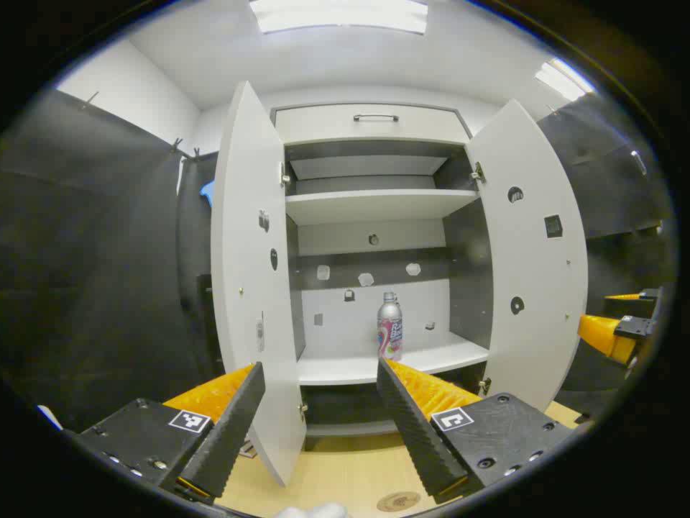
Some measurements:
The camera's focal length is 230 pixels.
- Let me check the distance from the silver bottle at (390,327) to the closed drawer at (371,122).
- 55.7 centimeters.
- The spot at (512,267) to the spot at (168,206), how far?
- 124.0 centimeters.
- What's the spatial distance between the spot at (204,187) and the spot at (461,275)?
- 115.7 centimeters.
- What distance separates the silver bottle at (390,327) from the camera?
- 51.8 centimeters.
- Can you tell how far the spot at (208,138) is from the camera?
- 125.1 centimeters.
